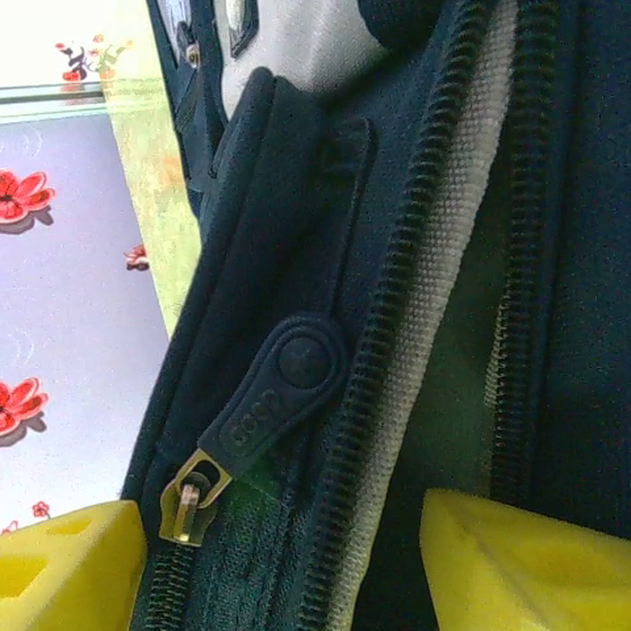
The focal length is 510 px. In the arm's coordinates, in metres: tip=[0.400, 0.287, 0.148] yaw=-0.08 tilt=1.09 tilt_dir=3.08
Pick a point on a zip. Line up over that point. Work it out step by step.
Zip: pixel (296, 373)
Going straight down, the gripper lands at: (278, 516)
Error right in the image ≈ -0.001 m
Error up in the image ≈ 0.028 m
Image right, in the arm's axes = (cos(yaw), sin(yaw)) = (cos(-0.08), sin(-0.08)) = (0.997, -0.080)
Image up, in the arm's axes = (-sin(yaw), cos(yaw)) = (0.080, 0.997)
Move = error right · image right + error up · image up = -0.001 · (0.997, -0.080) + 0.028 · (0.080, 0.997) = (0.001, 0.028) m
New position = tip + move = (0.400, 0.287) + (0.001, 0.028) = (0.401, 0.315) m
Length of the move = √(0.001² + 0.028²) = 0.028 m
Already lined up (within 0.02 m)? 0.028 ≥ 0.02, so no
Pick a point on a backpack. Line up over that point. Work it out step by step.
Backpack: pixel (437, 295)
Going straight down, the gripper lands at: (278, 516)
Error right in the image ≈ 0.013 m
Error up in the image ≈ 0.044 m
Image right, in the arm's axes = (cos(yaw), sin(yaw)) = (cos(-0.08), sin(-0.08)) = (0.997, -0.080)
Image up, in the arm's axes = (-sin(yaw), cos(yaw)) = (0.080, 0.997)
Move = error right · image right + error up · image up = 0.013 · (0.997, -0.080) + 0.044 · (0.080, 0.997) = (0.016, 0.043) m
New position = tip + move = (0.400, 0.287) + (0.016, 0.043) = (0.416, 0.330) m
Length of the move = √(0.016² + 0.043²) = 0.046 m
Already lined up (within 0.02 m)? 0.046 ≥ 0.02, so no
